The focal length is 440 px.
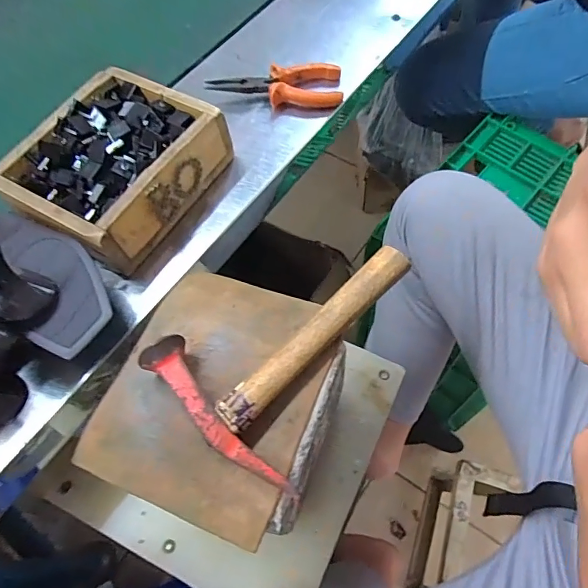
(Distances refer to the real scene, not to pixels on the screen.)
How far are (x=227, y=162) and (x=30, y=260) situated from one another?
0.705 feet

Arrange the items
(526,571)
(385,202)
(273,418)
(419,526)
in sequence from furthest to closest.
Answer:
1. (385,202)
2. (419,526)
3. (526,571)
4. (273,418)

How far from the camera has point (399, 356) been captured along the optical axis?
23.77 inches

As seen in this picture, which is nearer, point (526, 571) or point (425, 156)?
point (526, 571)

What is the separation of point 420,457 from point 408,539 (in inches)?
7.33

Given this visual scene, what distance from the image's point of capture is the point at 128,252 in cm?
41.5

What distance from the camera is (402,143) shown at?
1181 mm

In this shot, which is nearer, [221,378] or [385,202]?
[221,378]

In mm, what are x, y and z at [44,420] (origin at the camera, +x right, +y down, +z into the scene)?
(-209, 106, 373)

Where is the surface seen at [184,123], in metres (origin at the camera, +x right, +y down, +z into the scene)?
(-0.109, -0.170, 0.454)

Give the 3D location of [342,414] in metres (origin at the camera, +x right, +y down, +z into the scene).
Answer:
(0.052, 0.128, 0.459)

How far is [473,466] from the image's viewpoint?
77.5 cm

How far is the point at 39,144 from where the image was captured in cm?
43.8

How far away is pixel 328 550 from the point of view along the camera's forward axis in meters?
0.41

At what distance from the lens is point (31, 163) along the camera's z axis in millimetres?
444

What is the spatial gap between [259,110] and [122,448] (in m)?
0.40

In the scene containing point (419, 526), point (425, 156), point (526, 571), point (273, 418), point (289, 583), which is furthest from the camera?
point (425, 156)

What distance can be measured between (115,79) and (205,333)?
0.31 m

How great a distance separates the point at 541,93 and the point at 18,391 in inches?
32.35

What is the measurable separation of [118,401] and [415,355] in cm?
40.3

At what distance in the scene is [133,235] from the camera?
0.41 metres

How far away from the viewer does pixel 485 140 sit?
2.519 ft

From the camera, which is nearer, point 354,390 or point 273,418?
point 273,418
